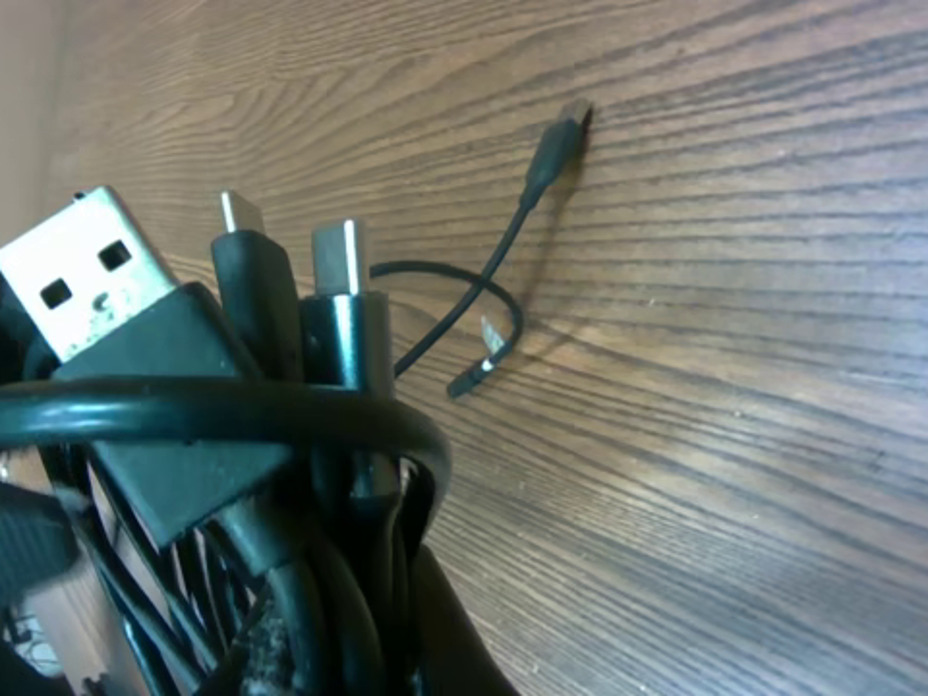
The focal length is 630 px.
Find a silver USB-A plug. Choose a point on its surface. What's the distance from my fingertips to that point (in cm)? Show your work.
Where the fingertips would meet: at (382, 575), depth ≈ 9.5 cm
Silver USB-A plug: at (82, 267), depth ≈ 8.6 cm
Ahead = object depth − fingertip depth = 8.6 − 9.5 = -0.9 cm
Right of the fingertips ≈ -4.1 cm
Down from the fingertips ≈ -4.5 cm
Straight-line distance = √(ahead² + right² + down²) = √((-0.9)² + (-4.1)² + (-4.5)²) = 6.2 cm
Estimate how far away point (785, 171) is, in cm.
19.2
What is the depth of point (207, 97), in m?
0.482
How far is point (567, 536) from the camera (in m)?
0.236
